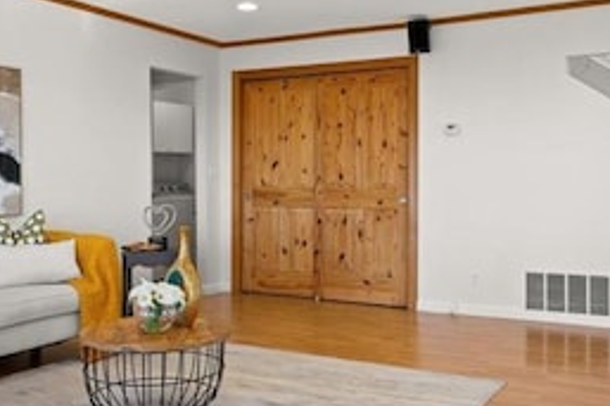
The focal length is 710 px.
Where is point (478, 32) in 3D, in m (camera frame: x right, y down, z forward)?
(1.47, -1.46, 6.01)

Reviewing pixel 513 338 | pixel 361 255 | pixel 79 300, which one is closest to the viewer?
pixel 79 300

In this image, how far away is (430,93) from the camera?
6231 millimetres

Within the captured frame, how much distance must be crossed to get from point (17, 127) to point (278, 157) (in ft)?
8.82

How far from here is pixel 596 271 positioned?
5.64m

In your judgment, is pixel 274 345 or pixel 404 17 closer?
pixel 274 345

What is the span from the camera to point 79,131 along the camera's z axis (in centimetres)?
553

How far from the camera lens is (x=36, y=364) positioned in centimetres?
433

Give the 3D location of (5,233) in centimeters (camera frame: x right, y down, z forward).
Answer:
(-194, 20, 450)

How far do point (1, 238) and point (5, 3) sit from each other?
1.72 meters

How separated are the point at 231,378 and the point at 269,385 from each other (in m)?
0.25

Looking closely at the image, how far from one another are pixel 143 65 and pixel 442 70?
2.64 m

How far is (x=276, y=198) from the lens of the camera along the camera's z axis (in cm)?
700

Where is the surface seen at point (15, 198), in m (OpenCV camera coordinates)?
(-2.08, -0.04, 4.97)

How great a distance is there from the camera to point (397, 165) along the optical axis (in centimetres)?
645

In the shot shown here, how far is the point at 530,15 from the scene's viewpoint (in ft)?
19.0

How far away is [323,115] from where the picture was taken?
266 inches

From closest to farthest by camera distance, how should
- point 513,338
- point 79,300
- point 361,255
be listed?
point 79,300 → point 513,338 → point 361,255

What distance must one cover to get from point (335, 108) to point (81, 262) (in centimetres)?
302

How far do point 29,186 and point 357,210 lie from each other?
2.94 meters

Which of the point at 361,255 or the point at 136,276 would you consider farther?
the point at 361,255

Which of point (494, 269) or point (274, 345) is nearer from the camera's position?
point (274, 345)

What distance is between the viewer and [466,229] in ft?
20.1
